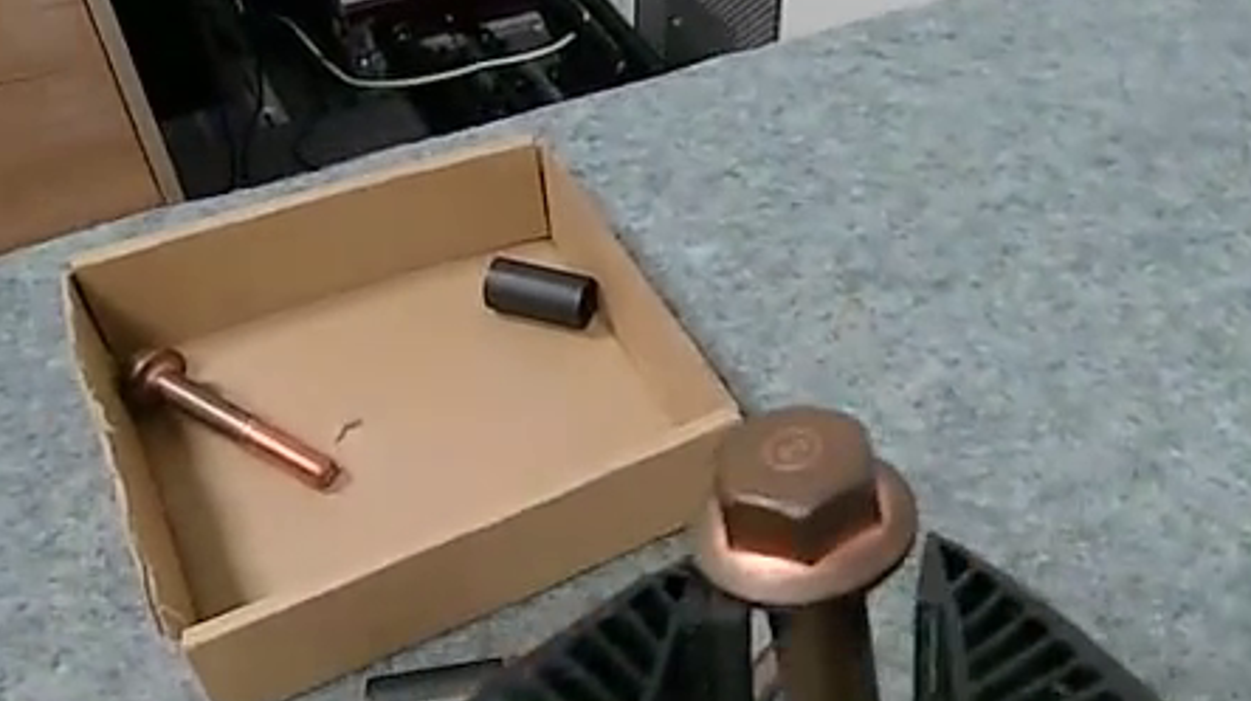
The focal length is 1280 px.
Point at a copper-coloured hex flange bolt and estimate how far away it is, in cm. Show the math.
Pixel: (156, 378)
Edges: (130, 364), (336, 462)
Size in pixels = √((336 − 130)² + (462 − 364)²) = 228 px
Physical size ≈ 7.7 cm
Distance = focal length × physical size ÷ size in pixels = 1280 × 7.7 ÷ 228 = 43.2 cm
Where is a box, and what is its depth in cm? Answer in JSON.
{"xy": [514, 454], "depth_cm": 42.1}
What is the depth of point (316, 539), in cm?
40.0
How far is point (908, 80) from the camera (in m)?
0.579
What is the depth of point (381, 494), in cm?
41.3
